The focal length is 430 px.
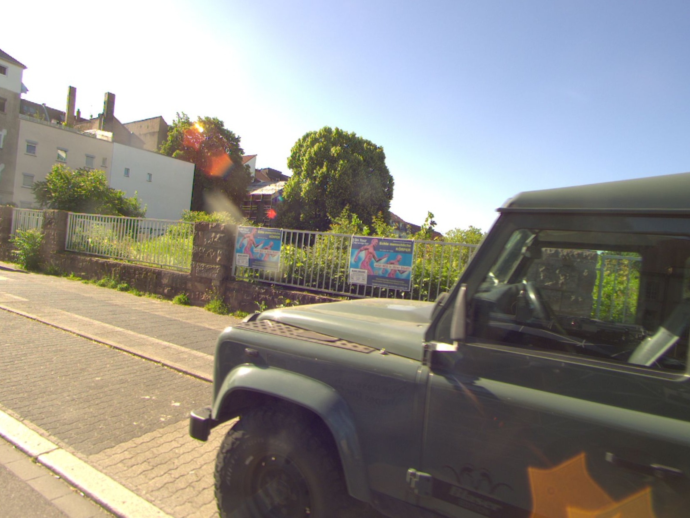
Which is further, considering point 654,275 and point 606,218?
point 654,275

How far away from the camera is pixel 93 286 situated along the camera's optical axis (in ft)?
35.6

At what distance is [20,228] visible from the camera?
13814 mm

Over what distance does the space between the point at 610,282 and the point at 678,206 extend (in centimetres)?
31

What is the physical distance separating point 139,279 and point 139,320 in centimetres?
345

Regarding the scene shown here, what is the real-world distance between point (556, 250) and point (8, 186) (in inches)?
2335

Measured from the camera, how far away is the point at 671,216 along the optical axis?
1.44 metres

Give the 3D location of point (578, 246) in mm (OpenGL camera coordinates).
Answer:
(842, 42, -1588)

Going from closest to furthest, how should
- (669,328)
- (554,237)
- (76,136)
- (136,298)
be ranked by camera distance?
(554,237), (669,328), (136,298), (76,136)

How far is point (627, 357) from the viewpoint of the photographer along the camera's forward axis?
270 centimetres

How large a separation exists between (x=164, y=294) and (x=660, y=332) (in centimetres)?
952

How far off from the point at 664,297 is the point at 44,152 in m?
60.2

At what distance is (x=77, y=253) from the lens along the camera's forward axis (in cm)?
1219

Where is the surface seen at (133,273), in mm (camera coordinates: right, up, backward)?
(-5311, -342, -10439)

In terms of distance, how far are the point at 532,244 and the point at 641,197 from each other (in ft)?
1.17

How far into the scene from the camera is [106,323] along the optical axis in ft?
22.3

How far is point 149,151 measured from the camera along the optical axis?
5707 centimetres

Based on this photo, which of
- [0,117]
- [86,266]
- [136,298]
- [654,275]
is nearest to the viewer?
[654,275]

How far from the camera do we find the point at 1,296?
8.08 metres

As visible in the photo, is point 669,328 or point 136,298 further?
point 136,298

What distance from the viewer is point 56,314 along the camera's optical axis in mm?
7088

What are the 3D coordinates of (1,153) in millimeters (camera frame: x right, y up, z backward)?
(-37443, 11067, -44913)

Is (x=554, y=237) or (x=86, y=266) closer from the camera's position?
(x=554, y=237)
